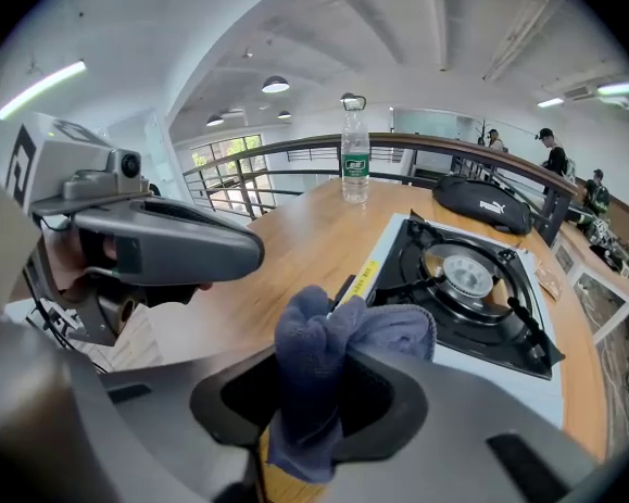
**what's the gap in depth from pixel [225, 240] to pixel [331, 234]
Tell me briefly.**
Relative to pixel [225, 240], pixel [331, 234] is further back by 1.1 ft.

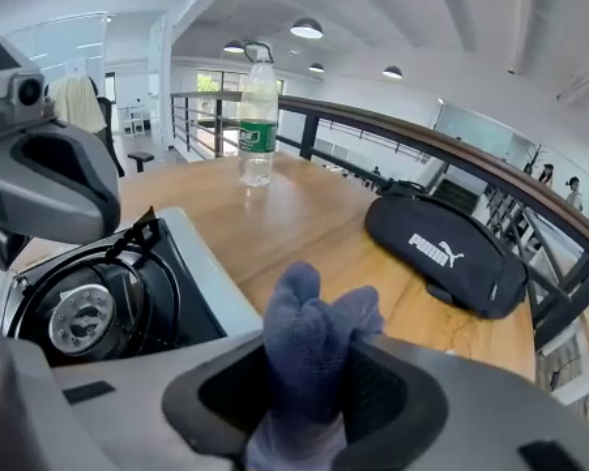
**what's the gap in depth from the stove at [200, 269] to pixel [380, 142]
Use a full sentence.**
Relative to the stove at [200, 269], pixel [380, 142] is further back by 15.8 ft.

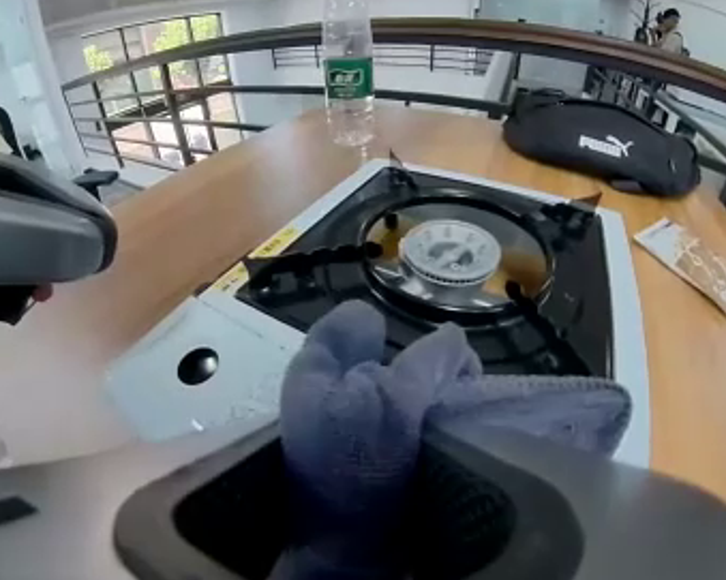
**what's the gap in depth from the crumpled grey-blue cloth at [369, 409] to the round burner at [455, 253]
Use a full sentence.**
Relative to the crumpled grey-blue cloth at [369, 409], the round burner at [455, 253] is further back by 0.5 ft.

